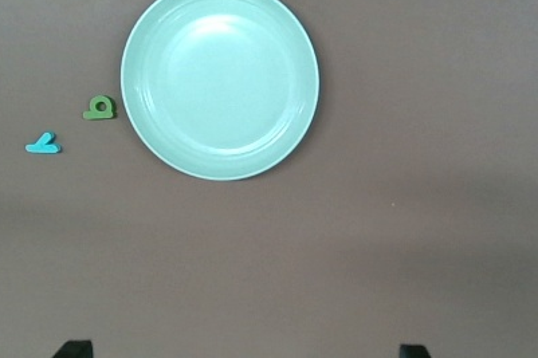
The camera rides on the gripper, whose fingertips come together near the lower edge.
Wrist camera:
What direction, left or right, puts the gripper in line with the plate @ x=220, y=83? Reply in plain English.
The side of the gripper that the plate @ x=220, y=83 is on is the left.

How far must you still advance to be level with the plate @ x=220, y=83, in cm? Roughly is fine. Reply in plain English.
In the pointing direction, the distance still to close between the jaws and the plate @ x=220, y=83 is 39 cm.

Point the gripper at the plate @ x=220, y=83: going by the camera picture, up or down? Reply in plain English.
Aiming the end effector at the plate @ x=220, y=83 requires, in the camera image, a move up.

